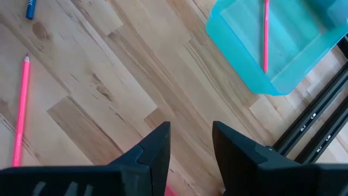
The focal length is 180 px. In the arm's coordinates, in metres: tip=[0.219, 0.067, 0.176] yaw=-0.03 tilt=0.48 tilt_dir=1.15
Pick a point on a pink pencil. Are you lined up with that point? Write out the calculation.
Pink pencil: at (265, 38)
Where the gripper would land: (161, 118)
Offset right in the image ≈ 0.213 m
Offset up in the image ≈ 0.162 m
Image right, in the arm's axes = (cos(yaw), sin(yaw)) = (cos(-0.03), sin(-0.03)) = (1.000, -0.030)
Image up, in the arm's axes = (-sin(yaw), cos(yaw)) = (0.030, 1.000)
Move = offset right · image right + offset up · image up = 0.213 · (1.000, -0.030) + 0.162 · (0.030, 1.000) = (0.218, 0.156) m
Goal = tip + move = (0.219, 0.067) + (0.218, 0.156) = (0.437, 0.223) m
Length of the move = √(0.218² + 0.156²) = 0.268 m
Lined up (within 0.02 m)? 0.268 ≥ 0.02, so no
